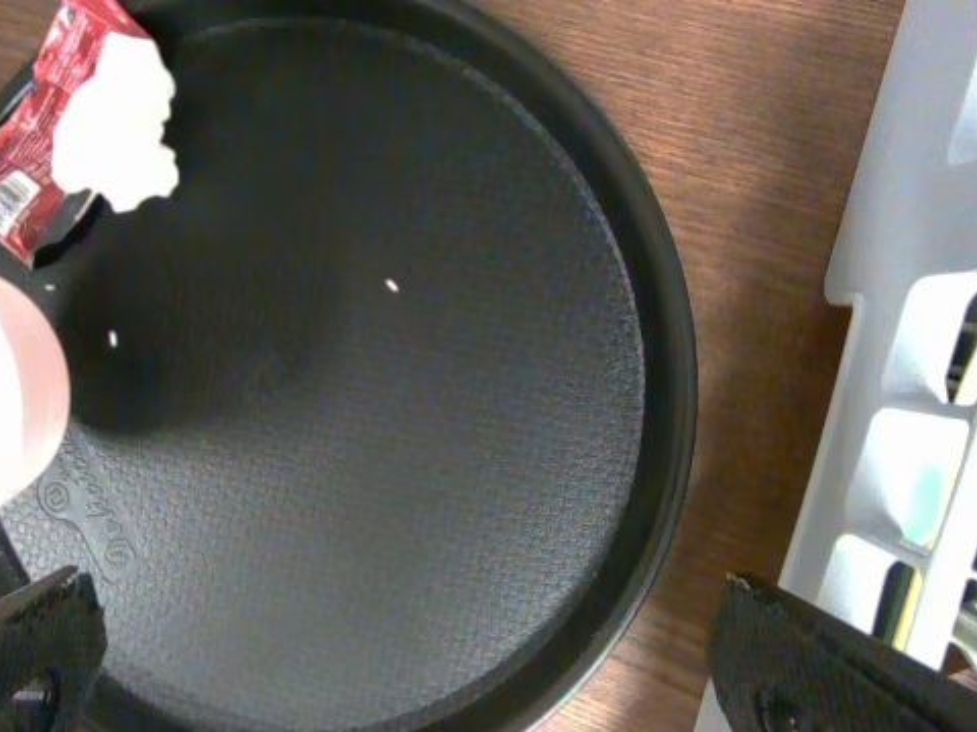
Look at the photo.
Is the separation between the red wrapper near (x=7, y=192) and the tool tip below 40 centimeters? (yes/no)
Yes.

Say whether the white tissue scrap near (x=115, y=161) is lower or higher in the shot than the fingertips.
Higher.

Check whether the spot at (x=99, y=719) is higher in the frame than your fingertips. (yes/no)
No.

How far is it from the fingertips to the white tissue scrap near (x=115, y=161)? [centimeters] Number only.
25.6

